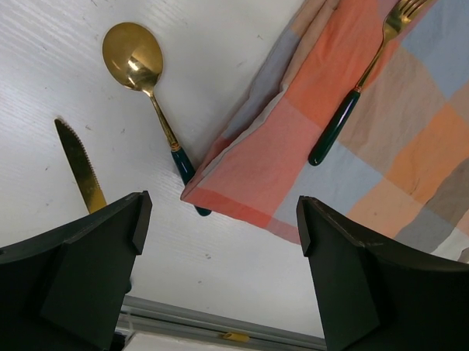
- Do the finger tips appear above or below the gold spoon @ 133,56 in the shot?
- below
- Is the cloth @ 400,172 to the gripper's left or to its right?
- right
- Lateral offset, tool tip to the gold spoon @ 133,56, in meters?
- left 0.068 meters
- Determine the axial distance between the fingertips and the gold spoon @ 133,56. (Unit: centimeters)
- 11.9 centimeters
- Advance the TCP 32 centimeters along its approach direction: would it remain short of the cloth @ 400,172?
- no
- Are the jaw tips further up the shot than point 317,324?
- yes
